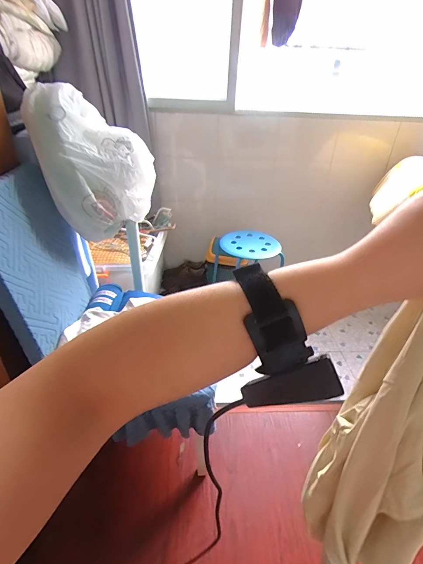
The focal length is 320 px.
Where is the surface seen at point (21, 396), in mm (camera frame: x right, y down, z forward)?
(-117, 71, 198)

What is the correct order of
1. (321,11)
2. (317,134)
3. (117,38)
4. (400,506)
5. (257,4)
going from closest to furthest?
(400,506) < (117,38) < (257,4) < (321,11) < (317,134)

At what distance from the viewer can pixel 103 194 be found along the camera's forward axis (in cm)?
88.7

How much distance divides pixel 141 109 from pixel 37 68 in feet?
1.556

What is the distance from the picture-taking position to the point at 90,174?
796mm

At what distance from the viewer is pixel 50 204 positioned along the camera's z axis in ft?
2.688

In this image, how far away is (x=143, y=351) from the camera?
20.9 centimetres

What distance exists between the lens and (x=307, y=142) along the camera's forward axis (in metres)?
2.230

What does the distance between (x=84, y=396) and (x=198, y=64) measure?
170.9 cm

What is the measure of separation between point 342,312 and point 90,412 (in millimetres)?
175

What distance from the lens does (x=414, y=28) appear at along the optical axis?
1674mm

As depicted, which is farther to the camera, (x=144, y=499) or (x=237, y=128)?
(x=237, y=128)

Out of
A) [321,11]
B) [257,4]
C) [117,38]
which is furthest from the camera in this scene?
[321,11]

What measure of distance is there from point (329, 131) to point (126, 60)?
54.31 inches

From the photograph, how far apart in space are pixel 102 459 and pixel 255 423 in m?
0.597

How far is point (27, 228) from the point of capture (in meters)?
0.745

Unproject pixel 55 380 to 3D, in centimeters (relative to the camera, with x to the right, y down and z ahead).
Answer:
(-9.8, 6.2, 20.1)

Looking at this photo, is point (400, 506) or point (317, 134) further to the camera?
point (317, 134)

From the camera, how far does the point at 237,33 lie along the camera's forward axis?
4.663 feet

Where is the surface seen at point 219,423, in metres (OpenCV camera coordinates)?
(0.033, 0.571, 1.293)

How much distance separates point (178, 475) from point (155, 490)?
0.291ft

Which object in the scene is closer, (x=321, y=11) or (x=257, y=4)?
(x=257, y=4)

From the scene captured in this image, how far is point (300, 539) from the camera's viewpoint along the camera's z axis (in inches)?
39.83
